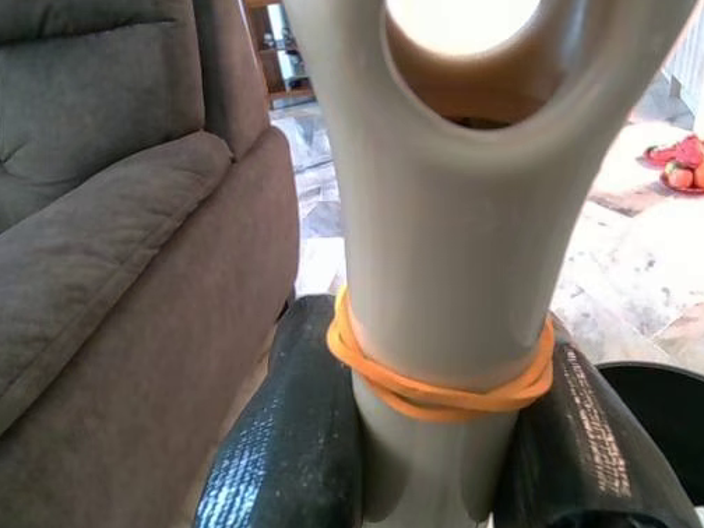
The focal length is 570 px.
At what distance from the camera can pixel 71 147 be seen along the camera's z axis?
3.058 ft

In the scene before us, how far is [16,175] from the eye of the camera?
3.216 feet

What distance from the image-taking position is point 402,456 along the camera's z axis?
0.216 ft

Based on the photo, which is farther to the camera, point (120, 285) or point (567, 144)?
point (120, 285)

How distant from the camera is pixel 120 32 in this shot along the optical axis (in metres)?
0.899

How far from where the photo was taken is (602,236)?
4.793 ft

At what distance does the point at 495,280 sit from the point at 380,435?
2.2cm

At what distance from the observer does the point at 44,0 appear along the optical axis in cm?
88.7

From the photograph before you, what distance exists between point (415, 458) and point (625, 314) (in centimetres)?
128.1

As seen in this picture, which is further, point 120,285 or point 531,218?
point 120,285

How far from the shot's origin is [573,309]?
124.5 centimetres

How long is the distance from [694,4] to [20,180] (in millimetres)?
1097

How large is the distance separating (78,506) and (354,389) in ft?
2.235

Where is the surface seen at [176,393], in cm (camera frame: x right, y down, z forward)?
(-24.7, 18.4, 81.4)

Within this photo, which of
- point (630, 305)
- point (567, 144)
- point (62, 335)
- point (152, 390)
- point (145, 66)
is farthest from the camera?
point (630, 305)

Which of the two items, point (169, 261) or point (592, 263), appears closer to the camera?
point (169, 261)

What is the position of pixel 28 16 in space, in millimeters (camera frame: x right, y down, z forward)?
(-491, -377, 905)

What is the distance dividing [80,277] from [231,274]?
12.84 inches

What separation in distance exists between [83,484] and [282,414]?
2.205 ft

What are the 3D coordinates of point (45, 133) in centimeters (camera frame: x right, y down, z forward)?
(-48.7, -20.7, 93.8)

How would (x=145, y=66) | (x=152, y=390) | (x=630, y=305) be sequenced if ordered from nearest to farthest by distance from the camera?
(x=152, y=390) → (x=145, y=66) → (x=630, y=305)

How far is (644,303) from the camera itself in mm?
1217

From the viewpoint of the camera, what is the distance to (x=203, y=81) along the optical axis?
100.2cm
